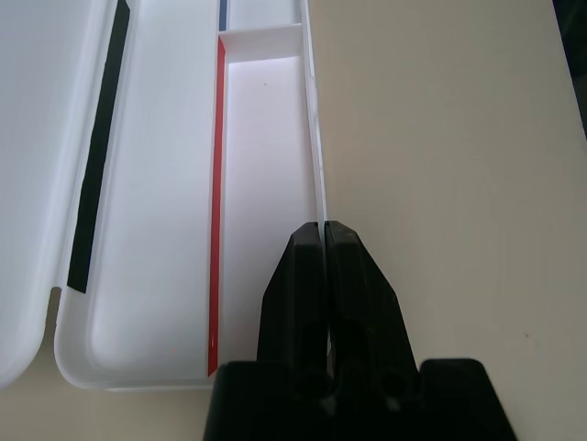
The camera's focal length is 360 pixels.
Which is closer to the camera if you compare point [537, 86] and point [529, 426]?
=> Point [529, 426]
Camera-to-point [450, 233] range (cm)?
=> 12.7 centimetres
Depth to point [266, 273], please. Measure in cm.
=> 12.9 centimetres
